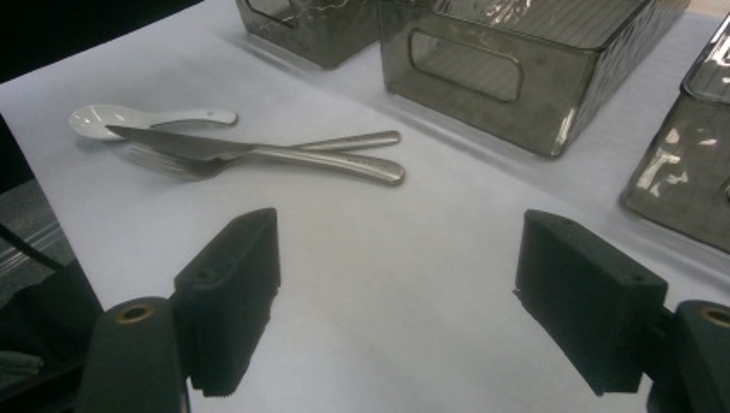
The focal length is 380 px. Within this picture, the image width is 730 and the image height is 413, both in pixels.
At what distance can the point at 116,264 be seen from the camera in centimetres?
23.1

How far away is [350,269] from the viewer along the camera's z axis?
0.210 m

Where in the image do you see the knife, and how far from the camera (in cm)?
[259, 150], 26.9 cm

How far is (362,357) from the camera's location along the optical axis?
0.179m

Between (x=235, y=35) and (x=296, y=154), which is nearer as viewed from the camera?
(x=296, y=154)

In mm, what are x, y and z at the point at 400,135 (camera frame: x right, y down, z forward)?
(26, -52, 274)

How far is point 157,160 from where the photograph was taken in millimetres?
288

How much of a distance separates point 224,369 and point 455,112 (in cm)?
24.4

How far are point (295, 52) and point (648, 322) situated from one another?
0.362 m

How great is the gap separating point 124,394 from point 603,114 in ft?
1.016

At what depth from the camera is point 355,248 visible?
0.218 m

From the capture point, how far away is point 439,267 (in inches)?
8.04

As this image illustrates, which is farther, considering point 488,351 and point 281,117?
point 281,117

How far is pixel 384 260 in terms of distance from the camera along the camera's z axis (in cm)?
21.1

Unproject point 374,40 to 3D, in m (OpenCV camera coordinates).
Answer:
(0.010, -0.162, 0.364)

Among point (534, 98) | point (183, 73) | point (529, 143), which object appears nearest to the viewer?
point (534, 98)

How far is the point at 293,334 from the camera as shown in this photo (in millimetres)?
189
